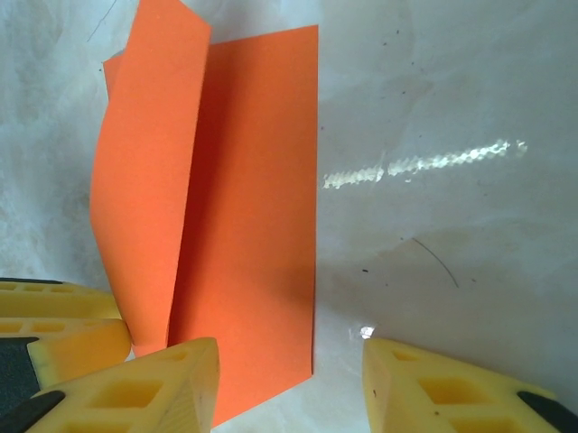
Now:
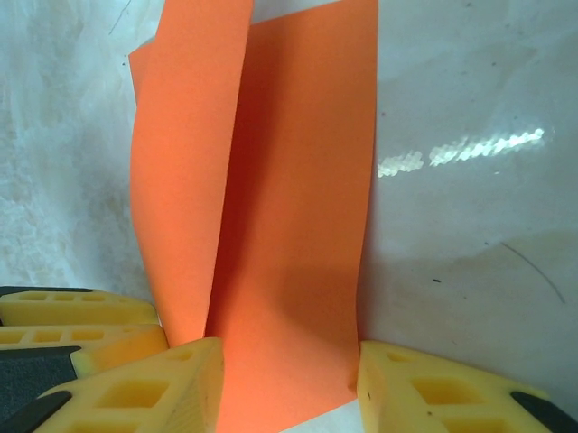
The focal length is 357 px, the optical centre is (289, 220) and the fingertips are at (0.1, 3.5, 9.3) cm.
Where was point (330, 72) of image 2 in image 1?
[280, 90]
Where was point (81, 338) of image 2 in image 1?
[41, 330]
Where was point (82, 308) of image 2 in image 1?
[49, 300]
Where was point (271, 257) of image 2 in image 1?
[230, 251]
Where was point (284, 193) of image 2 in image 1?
[241, 194]
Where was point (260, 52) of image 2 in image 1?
[220, 69]
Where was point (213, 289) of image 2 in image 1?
[177, 280]
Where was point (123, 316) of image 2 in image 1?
[88, 308]
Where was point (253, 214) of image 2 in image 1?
[214, 212]
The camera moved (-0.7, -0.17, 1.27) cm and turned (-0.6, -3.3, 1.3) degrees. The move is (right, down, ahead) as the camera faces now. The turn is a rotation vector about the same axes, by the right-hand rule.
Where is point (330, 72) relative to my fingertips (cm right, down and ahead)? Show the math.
Match in image 1: (280, 90)
Lens distortion: small
With the camera's turn undone = (280, 90) rotated by (0.6, 3.3, -1.3) degrees = (298, 86)
Parallax in x = 298 - 330 = -32 px
Pixels from centre = 298 - 289 = 9 px
Depth = (focal length · move right - pixels from centre · move ahead) / parallax = (357 · (-0.7) - 9 · 1.27) / (-32) = (-249.9 - 11.43) / (-32) = -261.33 / (-32) = 8.2 cm
Right of the camera = (x - centre x) · depth / focal length = (330 - 289) · 8.2 / 357 = 0.9 cm
Down from the camera = (y - centre y) · depth / focal length = (72 - 220) · 8.2 / 357 = -3.4 cm
From the fingertips = (right, down, depth) - fingertips = (0.9, -3.4, 8.2) - (0.1, 3.5, 9.3) = (0.8, -6.9, -1.1) cm
If I closed now, would that point be between the fingertips? no
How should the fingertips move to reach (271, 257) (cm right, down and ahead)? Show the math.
Match in image 1: (230, 251)
Lens distortion: small
With the camera's turn undone = (230, 251) rotated by (0.6, 3.3, -1.3) degrees = (252, 248)
Parallax in x = 252 - 271 = -19 px
Pixels from centre = 252 - 289 = -37 px
Depth = (focal length · move right - pixels from centre · move ahead) / parallax = (357 · (-0.7) - (-37) · 1.27) / (-19) = (-249.9 - (-46.99)) / (-19) = -202.91 / (-19) = 10.7 cm
Right of the camera = (x - centre x) · depth / focal length = (271 - 289) · 10.7 / 357 = -0.5 cm
Down from the camera = (y - centre y) · depth / focal length = (257 - 220) · 10.7 / 357 = 1.1 cm
From the fingertips = (right, down, depth) - fingertips = (-0.5, 1.1, 10.7) - (0.1, 3.5, 9.3) = (-0.6, -2.4, 1.4) cm
If I closed now, would that point be between the fingertips? no
